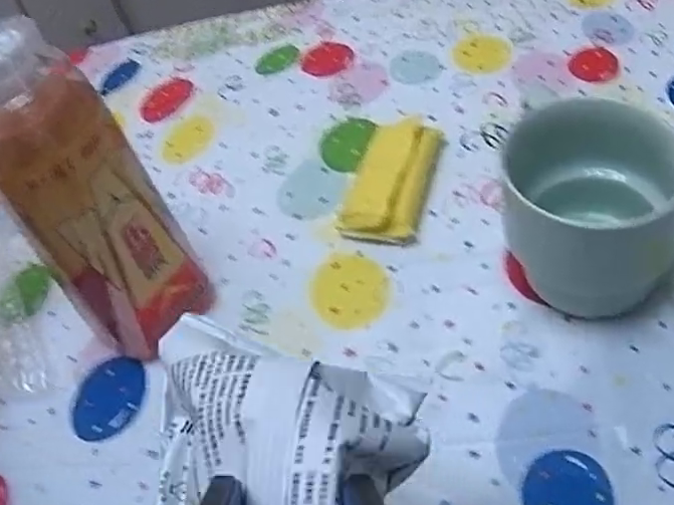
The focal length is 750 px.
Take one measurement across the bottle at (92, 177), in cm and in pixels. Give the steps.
True size ≈ 6.2 cm
Edges: (21, 225), (132, 151)
Size in pixels = √((132 − 21)² + (225 − 151)²) = 133 px
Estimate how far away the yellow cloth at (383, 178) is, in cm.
43.8
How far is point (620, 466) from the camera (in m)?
0.30
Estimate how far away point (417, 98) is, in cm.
48.6
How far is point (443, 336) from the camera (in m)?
0.36
